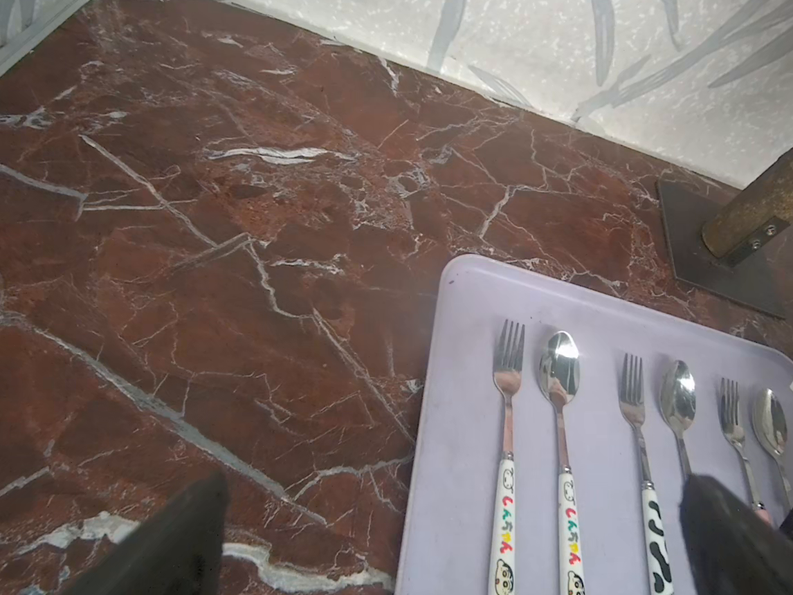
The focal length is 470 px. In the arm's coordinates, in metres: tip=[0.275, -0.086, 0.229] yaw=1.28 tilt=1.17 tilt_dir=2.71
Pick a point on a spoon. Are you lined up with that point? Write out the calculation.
Spoon: at (560, 374)
Where the gripper would land if lowered straight down: (320, 586)
Gap right in the image ≈ 0.160 m
Gap up in the image ≈ 0.129 m
Image right, in the arm's axes = (cos(yaw), sin(yaw)) = (cos(1.28), sin(1.28)) = (0.287, 0.958)
Image up, in the arm's axes = (-sin(yaw), cos(yaw)) = (-0.958, 0.287)
Move = gap right · image right + gap up · image up = 0.160 · (0.287, 0.958) + 0.129 · (-0.958, 0.287) = (-0.078, 0.190) m
Target = tip + move = (0.275, -0.086) + (-0.078, 0.190) = (0.197, 0.104) m
Length of the move = √((-0.078)² + 0.190²) = 0.205 m
Lined up (within 0.02 m)? 0.205 ≥ 0.02, so no
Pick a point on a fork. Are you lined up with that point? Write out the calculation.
Fork: at (510, 342)
Where the gripper would land if lowered straight down: (320, 586)
Gap right in the image ≈ 0.124 m
Gap up in the image ≈ 0.155 m
Image right, in the arm's axes = (cos(yaw), sin(yaw)) = (cos(1.28), sin(1.28)) = (0.287, 0.958)
Image up, in the arm's axes = (-sin(yaw), cos(yaw)) = (-0.958, 0.287)
Move = gap right · image right + gap up · image up = 0.124 · (0.287, 0.958) + 0.155 · (-0.958, 0.287) = (-0.113, 0.163) m
Target = tip + move = (0.275, -0.086) + (-0.113, 0.163) = (0.162, 0.077) m
Length of the move = √((-0.113)² + 0.163²) = 0.198 m
Lined up (within 0.02 m)? 0.198 ≥ 0.02, so no
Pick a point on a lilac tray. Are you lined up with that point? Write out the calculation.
Lilac tray: at (486, 290)
Where the gripper would land if lowered straight down: (320, 586)
Gap right in the image ≈ 0.107 m
Gap up in the image ≈ 0.200 m
Image right, in the arm's axes = (cos(yaw), sin(yaw)) = (cos(1.28), sin(1.28)) = (0.287, 0.958)
Image up, in the arm's axes = (-sin(yaw), cos(yaw)) = (-0.958, 0.287)
Move = gap right · image right + gap up · image up = 0.107 · (0.287, 0.958) + 0.200 · (-0.958, 0.287) = (-0.161, 0.160) m
Target = tip + move = (0.275, -0.086) + (-0.161, 0.160) = (0.114, 0.074) m
Length of the move = √((-0.161)² + 0.160²) = 0.227 m
Lined up (within 0.02 m)? 0.227 ≥ 0.02, so no
